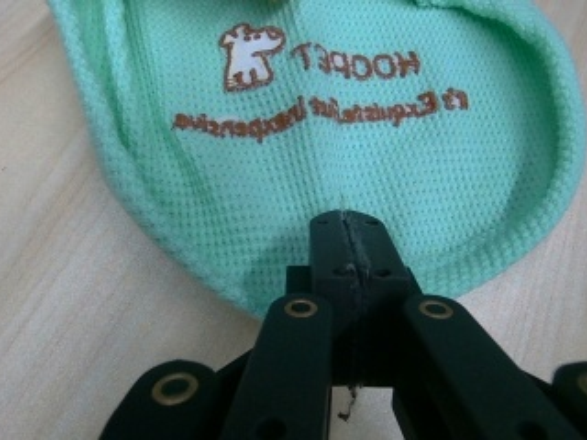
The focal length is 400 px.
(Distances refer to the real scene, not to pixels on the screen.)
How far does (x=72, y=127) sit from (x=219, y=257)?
0.218ft

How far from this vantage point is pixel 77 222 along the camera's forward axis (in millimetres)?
113

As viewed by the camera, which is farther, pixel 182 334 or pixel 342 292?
pixel 182 334

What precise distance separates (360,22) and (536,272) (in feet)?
0.33

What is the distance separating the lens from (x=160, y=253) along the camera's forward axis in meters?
0.11

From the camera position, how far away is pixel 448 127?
0.13 m

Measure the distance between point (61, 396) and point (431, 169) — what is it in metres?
0.12

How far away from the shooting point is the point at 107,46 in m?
0.10

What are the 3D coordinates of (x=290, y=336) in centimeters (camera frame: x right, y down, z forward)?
(0.0, 1.9, 6.4)

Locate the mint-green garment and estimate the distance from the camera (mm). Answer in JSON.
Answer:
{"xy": [332, 156], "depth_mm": 100}

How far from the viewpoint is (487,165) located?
0.409 feet

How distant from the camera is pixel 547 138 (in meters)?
0.13

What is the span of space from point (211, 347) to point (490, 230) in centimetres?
8.9

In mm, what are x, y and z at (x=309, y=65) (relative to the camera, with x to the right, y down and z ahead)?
(5, -48, 124)

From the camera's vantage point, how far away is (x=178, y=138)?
0.10 metres

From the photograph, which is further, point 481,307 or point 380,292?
point 481,307

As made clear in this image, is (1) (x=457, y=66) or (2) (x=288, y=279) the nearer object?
(2) (x=288, y=279)

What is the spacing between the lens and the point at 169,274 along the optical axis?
0.356 ft
